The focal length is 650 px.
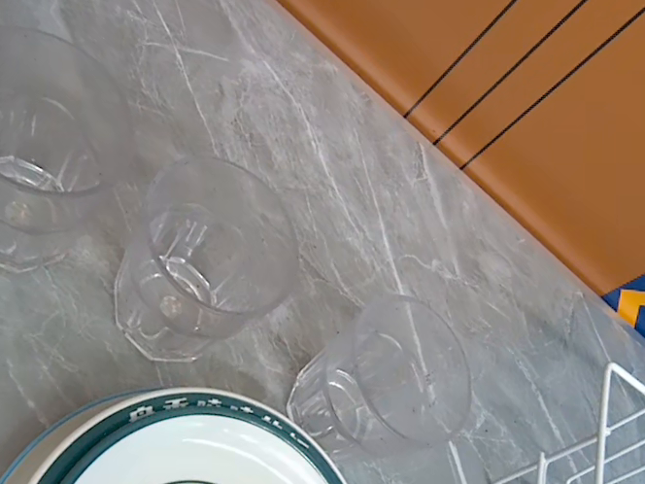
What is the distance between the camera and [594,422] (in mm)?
567

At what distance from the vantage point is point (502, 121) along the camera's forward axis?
0.614 metres

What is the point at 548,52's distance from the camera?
1.851ft

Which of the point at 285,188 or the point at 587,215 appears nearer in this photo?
the point at 285,188

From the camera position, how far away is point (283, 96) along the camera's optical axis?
0.535m

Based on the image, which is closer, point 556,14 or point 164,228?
point 164,228

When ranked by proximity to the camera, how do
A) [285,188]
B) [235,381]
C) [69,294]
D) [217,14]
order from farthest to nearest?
[217,14] > [285,188] > [235,381] > [69,294]

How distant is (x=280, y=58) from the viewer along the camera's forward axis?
21.79 inches

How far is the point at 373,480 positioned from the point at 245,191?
8.10 inches

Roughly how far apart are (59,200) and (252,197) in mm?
131

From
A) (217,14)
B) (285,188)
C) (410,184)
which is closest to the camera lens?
(285,188)

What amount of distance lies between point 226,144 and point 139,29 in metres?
0.094

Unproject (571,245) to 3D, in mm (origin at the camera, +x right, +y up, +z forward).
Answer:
(250, -7, 671)

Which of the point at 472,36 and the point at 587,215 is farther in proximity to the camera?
the point at 587,215

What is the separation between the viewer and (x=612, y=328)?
0.645 meters

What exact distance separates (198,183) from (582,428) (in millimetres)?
377

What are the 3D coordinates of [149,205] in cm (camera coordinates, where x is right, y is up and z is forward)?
(-11.0, 1.9, 42.1)

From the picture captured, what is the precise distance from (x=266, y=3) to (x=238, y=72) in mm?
83

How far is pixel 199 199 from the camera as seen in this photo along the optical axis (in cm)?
44.4

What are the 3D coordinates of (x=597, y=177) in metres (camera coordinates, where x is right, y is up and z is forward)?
(0.250, 0.051, 0.616)

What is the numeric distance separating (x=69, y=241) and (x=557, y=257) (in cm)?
49.2

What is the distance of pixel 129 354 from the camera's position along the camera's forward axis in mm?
368

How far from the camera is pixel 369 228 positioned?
52.1cm
